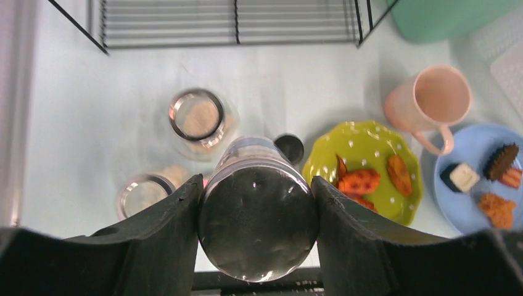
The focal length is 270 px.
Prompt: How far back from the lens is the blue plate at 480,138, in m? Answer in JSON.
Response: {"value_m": 0.451}

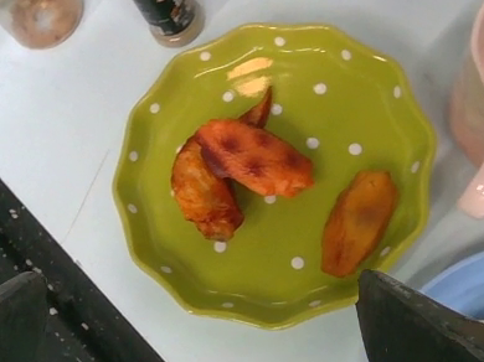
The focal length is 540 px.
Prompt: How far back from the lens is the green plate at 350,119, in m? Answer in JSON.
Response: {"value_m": 0.330}

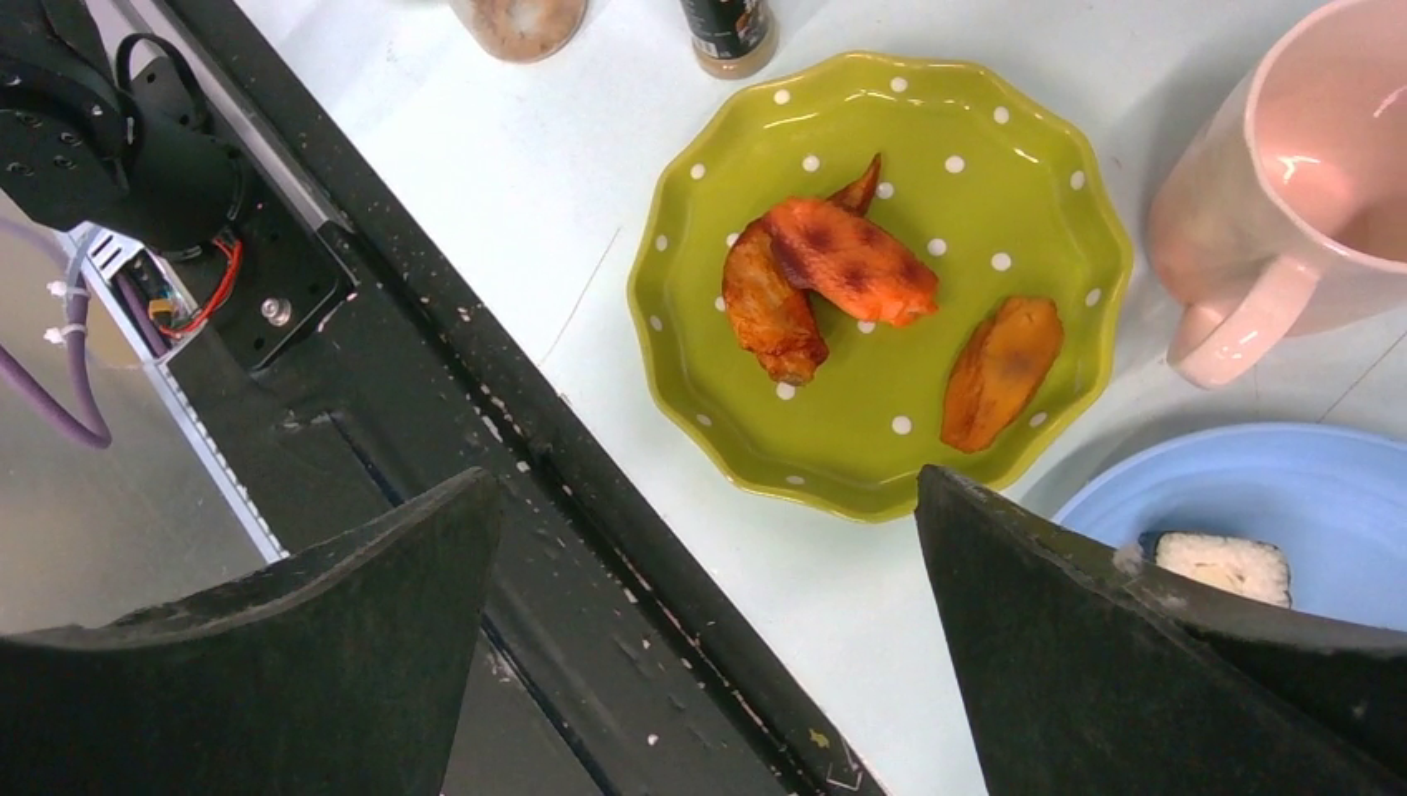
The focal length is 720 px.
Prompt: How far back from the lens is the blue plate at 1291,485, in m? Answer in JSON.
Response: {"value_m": 0.253}

